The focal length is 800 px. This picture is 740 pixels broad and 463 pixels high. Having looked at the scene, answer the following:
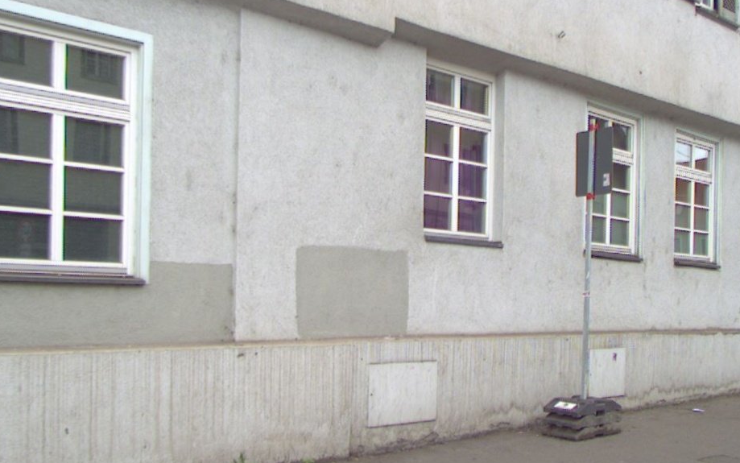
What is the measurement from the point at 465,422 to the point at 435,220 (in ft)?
6.35

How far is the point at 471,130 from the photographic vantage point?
8302mm

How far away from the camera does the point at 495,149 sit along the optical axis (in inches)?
321

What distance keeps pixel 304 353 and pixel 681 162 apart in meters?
6.52

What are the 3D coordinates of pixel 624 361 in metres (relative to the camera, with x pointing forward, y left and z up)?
(9.16, -2.93, -1.45)

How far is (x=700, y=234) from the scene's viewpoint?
11.0 meters

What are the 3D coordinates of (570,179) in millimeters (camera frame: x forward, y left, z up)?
(8802, -2179, 535)

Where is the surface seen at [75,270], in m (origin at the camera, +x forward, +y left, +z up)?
(5.34, 1.98, -0.25)

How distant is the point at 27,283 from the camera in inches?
200

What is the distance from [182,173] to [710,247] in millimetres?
7958

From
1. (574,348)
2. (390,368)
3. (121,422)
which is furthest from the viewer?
(574,348)

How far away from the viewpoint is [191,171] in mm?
5869

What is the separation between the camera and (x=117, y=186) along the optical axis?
5.54 m

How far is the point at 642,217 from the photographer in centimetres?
981

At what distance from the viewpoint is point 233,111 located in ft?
20.1

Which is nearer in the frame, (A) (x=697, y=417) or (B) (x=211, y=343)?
(B) (x=211, y=343)

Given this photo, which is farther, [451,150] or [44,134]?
[451,150]

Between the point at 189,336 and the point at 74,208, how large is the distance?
1.17 meters

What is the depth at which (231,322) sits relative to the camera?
5.98 meters

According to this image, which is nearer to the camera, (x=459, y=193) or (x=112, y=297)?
(x=112, y=297)

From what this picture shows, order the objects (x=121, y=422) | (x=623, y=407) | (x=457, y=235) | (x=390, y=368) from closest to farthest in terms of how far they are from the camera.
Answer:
(x=121, y=422)
(x=390, y=368)
(x=457, y=235)
(x=623, y=407)

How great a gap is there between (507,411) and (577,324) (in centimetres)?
152

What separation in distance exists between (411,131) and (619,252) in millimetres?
3448
